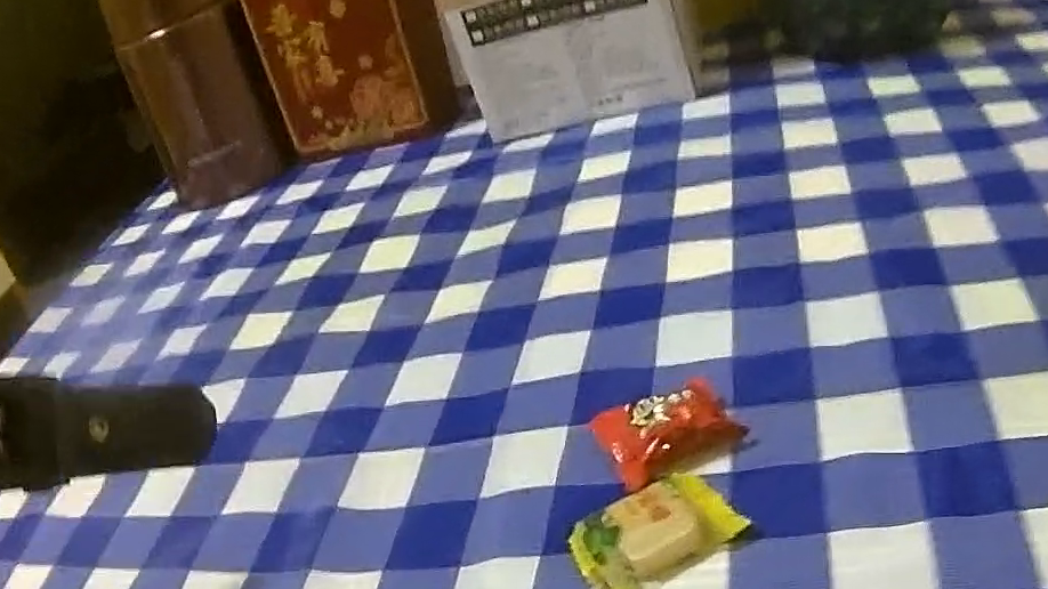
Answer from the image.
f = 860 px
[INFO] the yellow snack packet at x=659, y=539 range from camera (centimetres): 22.8
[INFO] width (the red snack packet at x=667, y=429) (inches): 1.0
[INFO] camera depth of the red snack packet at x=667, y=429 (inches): 10.0
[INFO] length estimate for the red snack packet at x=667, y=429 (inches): 1.5
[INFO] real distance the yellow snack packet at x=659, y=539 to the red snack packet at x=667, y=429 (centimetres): 3.9
